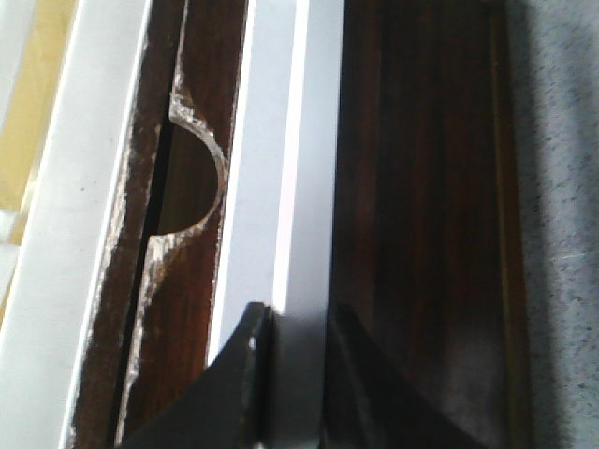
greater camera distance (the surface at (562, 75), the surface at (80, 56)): the surface at (562, 75)
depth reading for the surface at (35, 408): 16.2 centimeters
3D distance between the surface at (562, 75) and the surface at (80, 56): 23.9 centimeters
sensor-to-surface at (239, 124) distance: 16.4 centimeters
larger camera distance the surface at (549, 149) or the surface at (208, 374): the surface at (549, 149)
